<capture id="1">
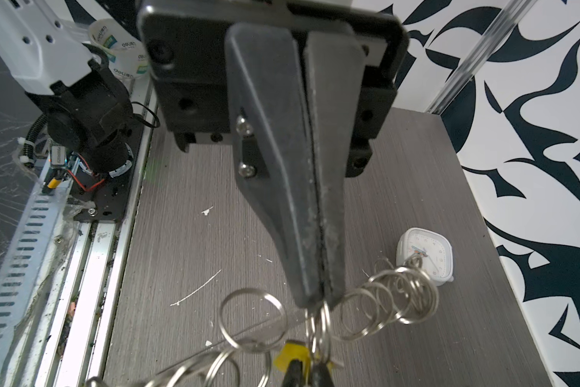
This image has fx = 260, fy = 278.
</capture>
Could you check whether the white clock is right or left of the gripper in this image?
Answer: right
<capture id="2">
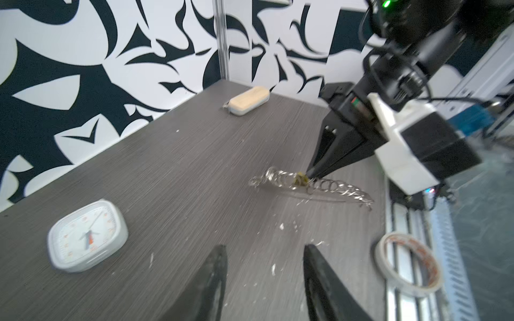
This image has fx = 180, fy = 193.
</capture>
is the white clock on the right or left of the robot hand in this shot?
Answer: left
